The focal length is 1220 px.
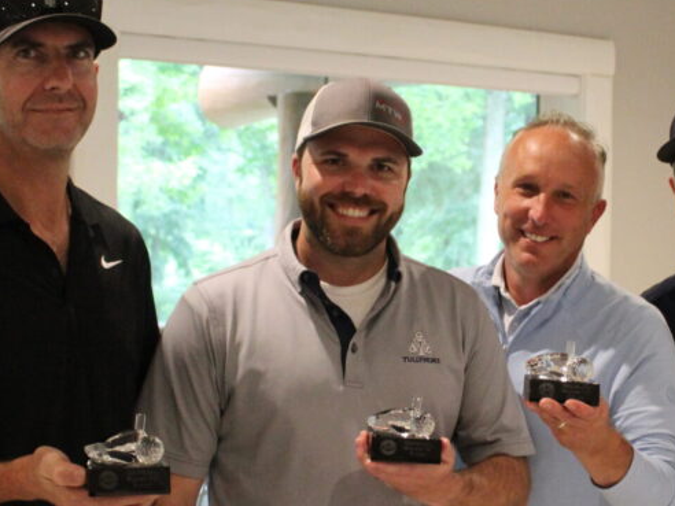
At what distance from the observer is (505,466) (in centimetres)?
183

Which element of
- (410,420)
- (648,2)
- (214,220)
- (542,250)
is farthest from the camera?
(648,2)

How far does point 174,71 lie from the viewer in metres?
3.98

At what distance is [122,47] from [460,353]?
7.43ft

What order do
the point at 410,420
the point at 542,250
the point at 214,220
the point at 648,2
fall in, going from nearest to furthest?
1. the point at 410,420
2. the point at 542,250
3. the point at 214,220
4. the point at 648,2

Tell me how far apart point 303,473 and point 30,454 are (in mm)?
366

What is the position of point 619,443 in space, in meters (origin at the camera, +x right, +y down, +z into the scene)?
(0.41, 0.28, 1.76)

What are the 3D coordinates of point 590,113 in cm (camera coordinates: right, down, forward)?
(98, -54, 468)

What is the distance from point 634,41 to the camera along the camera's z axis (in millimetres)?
4819

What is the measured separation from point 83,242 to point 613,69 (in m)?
3.33

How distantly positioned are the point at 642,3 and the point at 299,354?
3526 mm

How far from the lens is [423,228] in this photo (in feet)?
15.0

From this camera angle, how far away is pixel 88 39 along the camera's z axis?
5.90ft

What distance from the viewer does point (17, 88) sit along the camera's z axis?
174cm

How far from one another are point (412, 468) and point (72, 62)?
0.74 metres

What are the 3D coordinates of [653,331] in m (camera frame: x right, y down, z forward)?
(0.52, 0.13, 1.97)

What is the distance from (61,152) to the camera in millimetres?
1774

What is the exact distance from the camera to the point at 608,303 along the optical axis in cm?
201

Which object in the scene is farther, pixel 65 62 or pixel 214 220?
pixel 214 220

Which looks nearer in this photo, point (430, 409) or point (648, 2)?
point (430, 409)

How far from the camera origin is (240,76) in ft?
13.4

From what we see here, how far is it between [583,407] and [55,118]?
84 cm

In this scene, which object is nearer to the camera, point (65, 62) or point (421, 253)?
point (65, 62)
